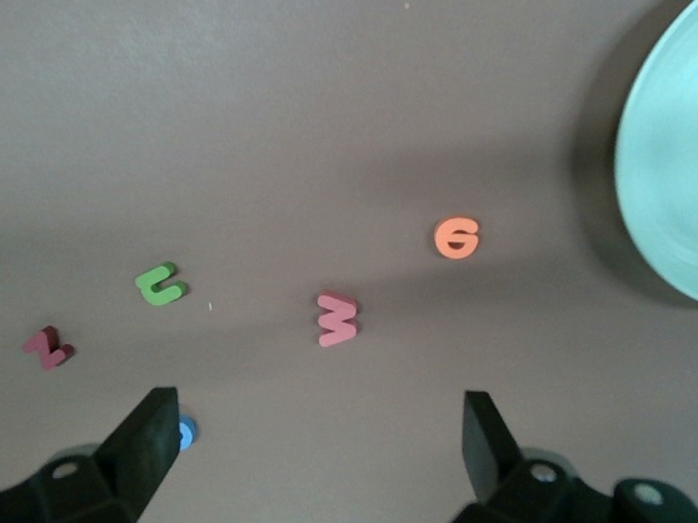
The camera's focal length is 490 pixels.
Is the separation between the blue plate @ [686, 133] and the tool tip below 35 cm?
yes
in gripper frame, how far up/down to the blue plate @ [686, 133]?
up: 9.9 cm
